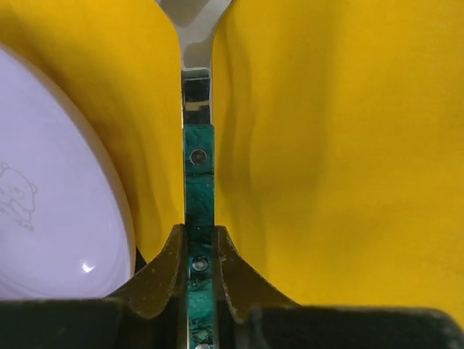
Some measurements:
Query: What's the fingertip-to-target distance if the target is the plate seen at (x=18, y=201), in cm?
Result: 13.4
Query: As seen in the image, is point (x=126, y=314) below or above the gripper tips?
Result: below
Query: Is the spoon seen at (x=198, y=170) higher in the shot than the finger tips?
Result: yes
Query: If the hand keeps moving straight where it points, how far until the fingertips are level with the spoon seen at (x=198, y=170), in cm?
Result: 1.0
